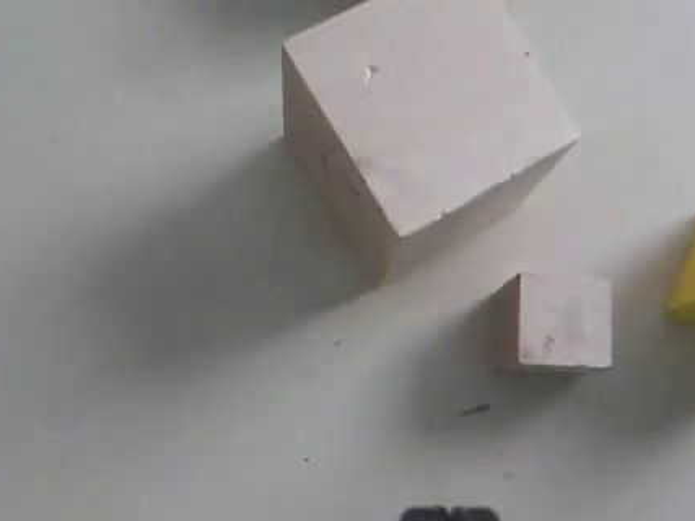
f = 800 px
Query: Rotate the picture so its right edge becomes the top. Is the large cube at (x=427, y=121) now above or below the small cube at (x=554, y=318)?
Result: below
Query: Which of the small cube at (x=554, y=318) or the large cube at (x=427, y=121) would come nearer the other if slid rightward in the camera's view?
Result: the large cube
